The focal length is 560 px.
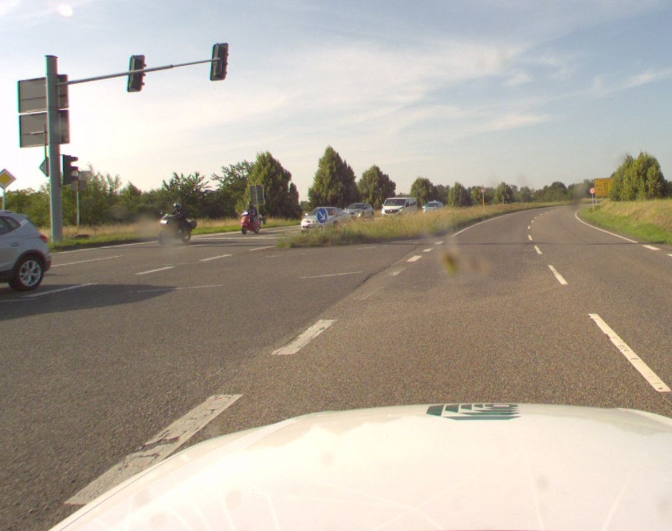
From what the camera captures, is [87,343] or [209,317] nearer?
[87,343]

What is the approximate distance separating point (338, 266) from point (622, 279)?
22.8 feet

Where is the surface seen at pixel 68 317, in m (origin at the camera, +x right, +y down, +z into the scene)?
(-3.57, 0.65, 9.02)

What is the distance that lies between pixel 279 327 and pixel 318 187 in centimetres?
7112

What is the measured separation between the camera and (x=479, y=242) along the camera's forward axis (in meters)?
20.3

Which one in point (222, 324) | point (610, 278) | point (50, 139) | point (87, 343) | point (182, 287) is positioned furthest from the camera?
point (50, 139)

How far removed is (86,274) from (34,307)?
4.70m

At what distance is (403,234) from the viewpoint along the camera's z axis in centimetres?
2305

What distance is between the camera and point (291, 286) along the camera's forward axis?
442 inches

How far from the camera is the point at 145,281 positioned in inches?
515

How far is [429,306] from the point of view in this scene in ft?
27.2

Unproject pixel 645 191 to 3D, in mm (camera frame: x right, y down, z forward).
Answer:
(28188, -6373, 46142)

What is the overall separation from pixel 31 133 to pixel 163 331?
20.6 m

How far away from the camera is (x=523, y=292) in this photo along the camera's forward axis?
911 centimetres

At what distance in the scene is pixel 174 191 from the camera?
71.6 m

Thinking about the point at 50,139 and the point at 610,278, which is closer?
the point at 610,278

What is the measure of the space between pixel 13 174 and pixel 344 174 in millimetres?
53890

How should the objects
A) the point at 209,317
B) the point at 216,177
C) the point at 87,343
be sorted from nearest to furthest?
the point at 87,343, the point at 209,317, the point at 216,177

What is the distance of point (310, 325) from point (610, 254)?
1077 centimetres

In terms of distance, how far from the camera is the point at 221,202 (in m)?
74.5

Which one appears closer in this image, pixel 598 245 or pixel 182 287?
pixel 182 287

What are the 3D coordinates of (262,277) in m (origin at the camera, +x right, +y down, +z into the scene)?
(-1.47, 0.21, 12.96)

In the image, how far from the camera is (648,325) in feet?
20.5
